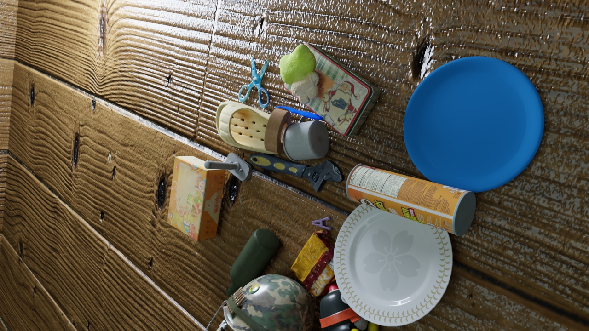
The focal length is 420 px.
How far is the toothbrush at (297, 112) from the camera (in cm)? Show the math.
Edges: (276, 106), (322, 119)
Physical size parallel to the image plane: about 10.5 cm
Size in pixels = sqrt((322 - 276)^2 + (119 - 106)^2) = 48 px
Distance from the camera = focal length * physical size / size in pixels = 420 * 10.5 / 48 = 91.9 cm
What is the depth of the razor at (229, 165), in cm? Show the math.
Edges: (205, 161), (251, 177)
Physical size parallel to the image plane: about 11.9 cm
Size in pixels = sqrt((251 - 205)^2 + (177 - 161)^2) = 49 px
Distance from the camera = focal length * physical size / size in pixels = 420 * 11.9 / 49 = 102.0 cm
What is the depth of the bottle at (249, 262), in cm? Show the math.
Edges: (271, 231), (228, 296)
Physical size parallel to the image plane: about 19.0 cm
Size in pixels = sqrt((271 - 228)^2 + (296 - 231)^2) = 78 px
Distance from the camera = focal length * physical size / size in pixels = 420 * 19.0 / 78 = 102.3 cm
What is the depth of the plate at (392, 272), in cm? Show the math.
Edges: (389, 212), (389, 327)
Physical size parallel to the image plane: about 21.4 cm
Size in pixels = 327 - 212 = 115 px
Distance from the camera = focal length * physical size / size in pixels = 420 * 21.4 / 115 = 78.2 cm
